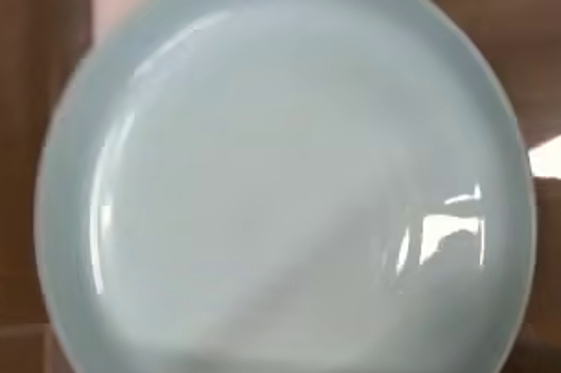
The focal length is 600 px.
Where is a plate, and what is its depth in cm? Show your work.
Pixel: (282, 204)
Opposite edges: (35, 224), (536, 224)
Span in the image = 536 - 35 = 501 px
Real span ≈ 17.6 cm
Distance from the camera = focal length × real span / span in the image = 600 × 17.6 / 501 = 21.1 cm
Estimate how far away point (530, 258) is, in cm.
17.3
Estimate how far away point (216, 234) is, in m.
0.222
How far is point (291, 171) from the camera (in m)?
0.210
